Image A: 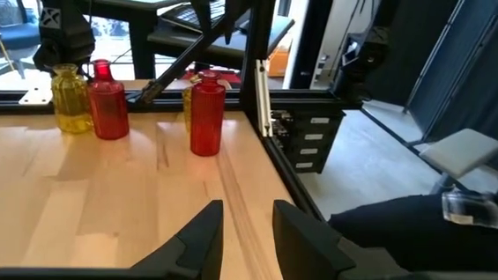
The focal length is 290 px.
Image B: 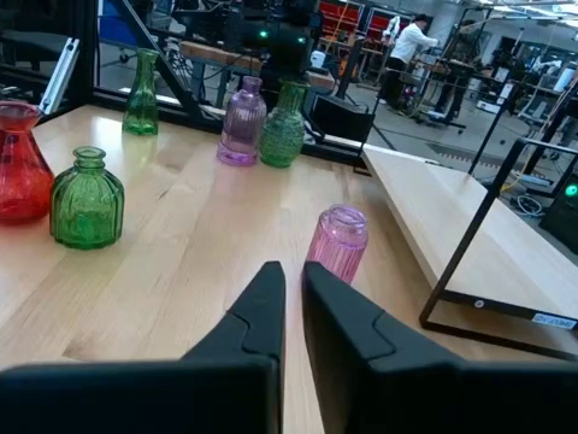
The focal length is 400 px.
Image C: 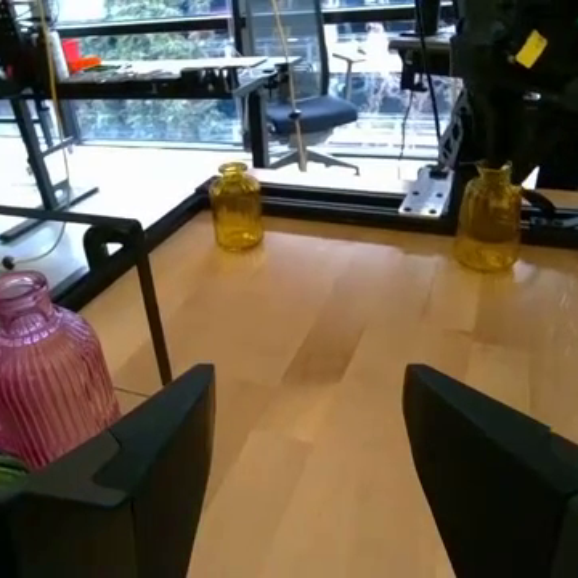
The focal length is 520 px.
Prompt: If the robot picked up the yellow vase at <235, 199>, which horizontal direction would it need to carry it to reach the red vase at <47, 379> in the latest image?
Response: left

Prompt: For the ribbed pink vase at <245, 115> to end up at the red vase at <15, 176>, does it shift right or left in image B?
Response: left

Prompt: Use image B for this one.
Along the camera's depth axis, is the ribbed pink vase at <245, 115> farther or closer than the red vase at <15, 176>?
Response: farther

